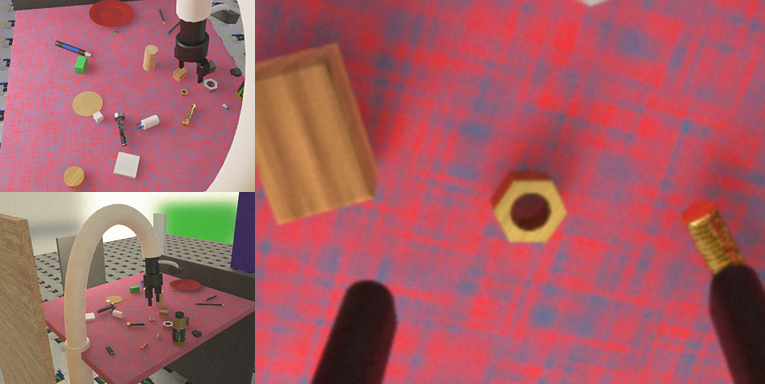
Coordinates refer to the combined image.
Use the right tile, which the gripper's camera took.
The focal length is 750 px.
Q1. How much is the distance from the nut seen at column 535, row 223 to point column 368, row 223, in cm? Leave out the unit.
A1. 5.0

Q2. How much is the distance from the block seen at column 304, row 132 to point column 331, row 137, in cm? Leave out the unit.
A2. 0.7

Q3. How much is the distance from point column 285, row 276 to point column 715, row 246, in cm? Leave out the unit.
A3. 13.1

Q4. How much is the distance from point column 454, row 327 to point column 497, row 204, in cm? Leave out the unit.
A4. 4.8

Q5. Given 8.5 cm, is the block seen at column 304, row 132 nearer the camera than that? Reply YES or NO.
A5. NO.

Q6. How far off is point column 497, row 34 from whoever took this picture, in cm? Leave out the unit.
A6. 21.4

